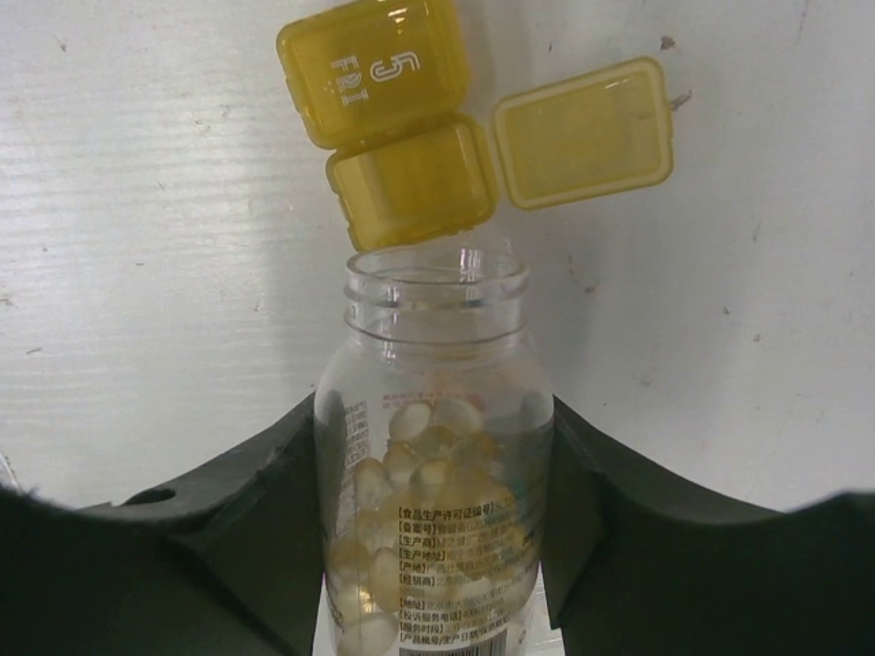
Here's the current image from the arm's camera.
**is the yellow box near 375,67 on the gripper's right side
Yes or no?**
No

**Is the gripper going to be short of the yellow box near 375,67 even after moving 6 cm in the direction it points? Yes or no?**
No

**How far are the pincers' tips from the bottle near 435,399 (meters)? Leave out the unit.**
0.054

